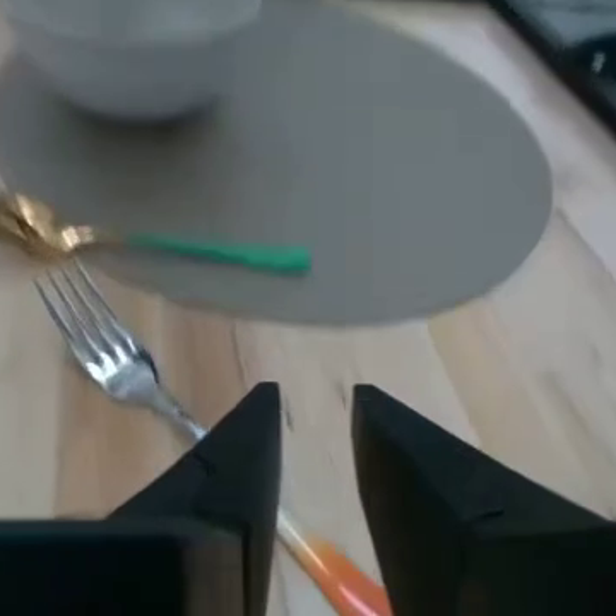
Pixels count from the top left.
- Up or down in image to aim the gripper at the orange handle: down
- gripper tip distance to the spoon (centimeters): 22.1
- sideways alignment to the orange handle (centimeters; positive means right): +2.0
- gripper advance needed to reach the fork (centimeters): 12.6
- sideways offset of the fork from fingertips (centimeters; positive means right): -7.7
